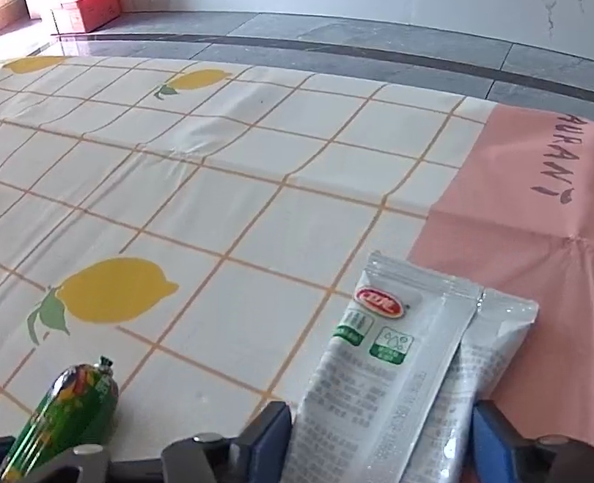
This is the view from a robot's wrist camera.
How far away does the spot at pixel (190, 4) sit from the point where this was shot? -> about 172.2 centimetres
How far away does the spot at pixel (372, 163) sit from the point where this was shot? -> about 26.2 centimetres
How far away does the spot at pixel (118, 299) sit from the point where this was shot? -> about 21.7 centimetres
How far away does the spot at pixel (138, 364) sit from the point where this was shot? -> about 19.1 centimetres
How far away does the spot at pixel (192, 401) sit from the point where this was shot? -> about 17.7 centimetres
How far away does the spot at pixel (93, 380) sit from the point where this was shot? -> about 16.1 centimetres
